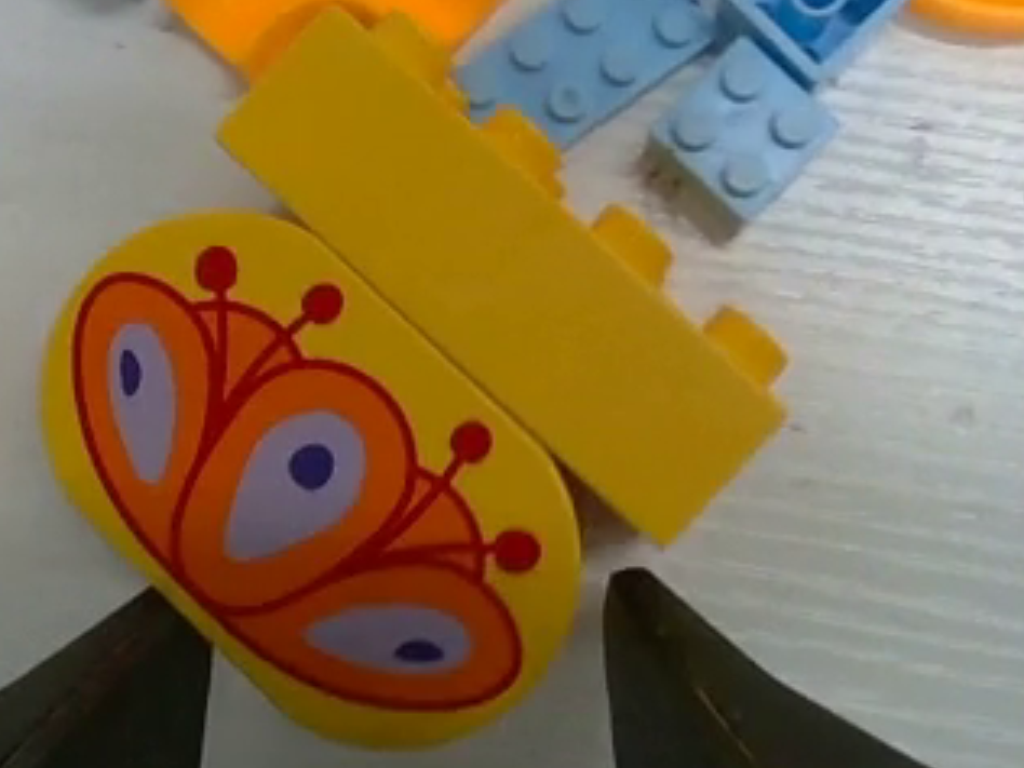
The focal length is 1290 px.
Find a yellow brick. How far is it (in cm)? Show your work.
Position in the image: (426, 199)
Opposite edges: (282, 59), (740, 465)
Size in the image = sqrt((740 - 282)^2 + (465 - 59)^2) = 612 px
True size: about 6.3 cm
Distance from the camera = focal length * true size / size in the image = 1290 * 6.3 / 612 = 13.3 cm
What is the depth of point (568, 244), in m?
0.130
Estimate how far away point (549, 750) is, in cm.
16.0
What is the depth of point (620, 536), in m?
0.159
